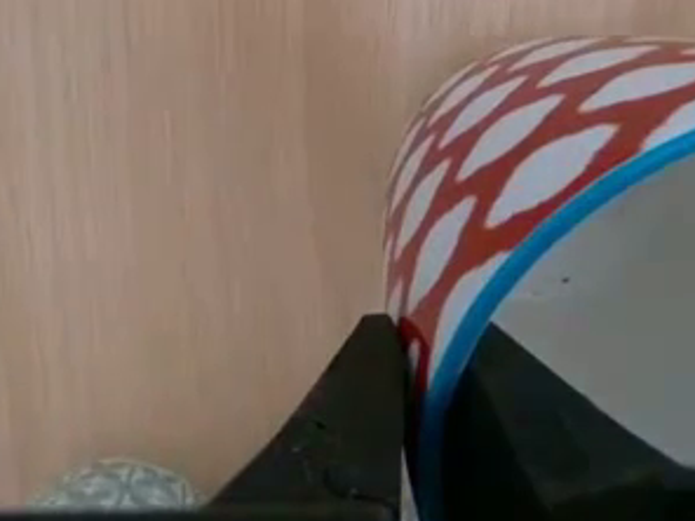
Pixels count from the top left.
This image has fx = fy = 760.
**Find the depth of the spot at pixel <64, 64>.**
About 18.3 cm from the camera.

